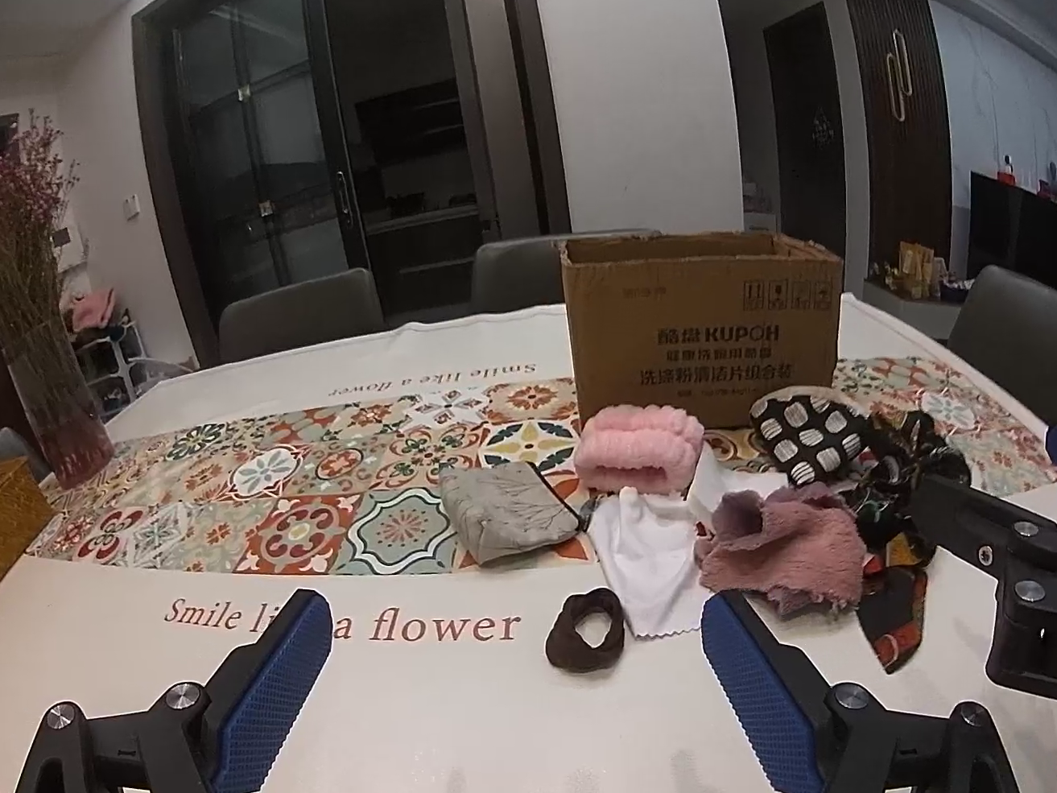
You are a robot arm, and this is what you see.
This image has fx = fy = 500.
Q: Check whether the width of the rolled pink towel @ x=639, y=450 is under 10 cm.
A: yes
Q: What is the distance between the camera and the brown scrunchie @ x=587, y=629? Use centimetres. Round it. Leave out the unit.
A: 26
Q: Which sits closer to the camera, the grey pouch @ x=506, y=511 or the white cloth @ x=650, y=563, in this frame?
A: white cloth
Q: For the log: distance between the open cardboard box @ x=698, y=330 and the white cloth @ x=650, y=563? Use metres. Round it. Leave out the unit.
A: 0.19
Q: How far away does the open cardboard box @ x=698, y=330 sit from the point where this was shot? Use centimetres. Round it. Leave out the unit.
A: 36
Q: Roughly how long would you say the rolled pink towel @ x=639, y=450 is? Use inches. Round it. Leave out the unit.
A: 3
